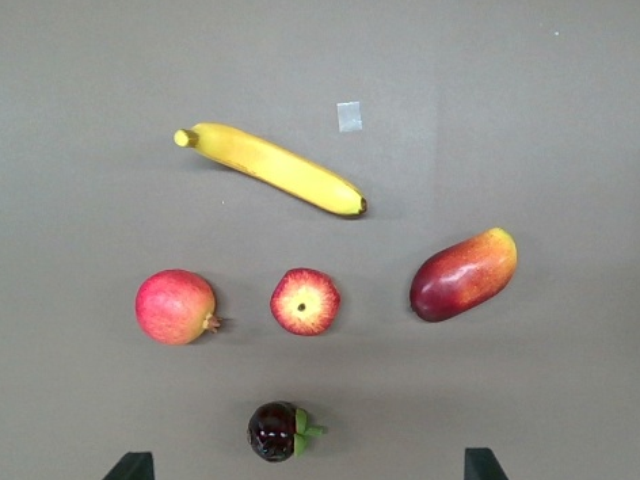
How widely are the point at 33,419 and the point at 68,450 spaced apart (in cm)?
5.4

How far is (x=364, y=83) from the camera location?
554 millimetres

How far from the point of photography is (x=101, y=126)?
58.2cm

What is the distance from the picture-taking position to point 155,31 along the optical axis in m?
0.571

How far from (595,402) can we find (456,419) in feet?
0.501

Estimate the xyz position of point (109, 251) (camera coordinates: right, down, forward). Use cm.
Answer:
(-23.2, 1.3, 58.9)

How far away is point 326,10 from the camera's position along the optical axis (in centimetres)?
55.3

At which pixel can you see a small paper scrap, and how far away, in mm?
(349, 117), 557 mm

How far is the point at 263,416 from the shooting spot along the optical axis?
53.7cm

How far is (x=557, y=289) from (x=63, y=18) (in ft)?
1.972

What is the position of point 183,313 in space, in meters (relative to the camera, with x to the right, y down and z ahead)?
(-0.133, 0.073, 0.519)

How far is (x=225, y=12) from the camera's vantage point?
563 mm

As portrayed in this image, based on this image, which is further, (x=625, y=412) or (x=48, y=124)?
(x=48, y=124)

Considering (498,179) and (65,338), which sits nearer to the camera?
(498,179)

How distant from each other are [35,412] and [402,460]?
16.62 inches

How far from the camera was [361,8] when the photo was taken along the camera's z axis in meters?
0.550

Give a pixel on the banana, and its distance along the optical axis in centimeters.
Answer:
(274, 167), 52.7 centimeters

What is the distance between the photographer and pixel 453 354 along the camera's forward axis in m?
0.560
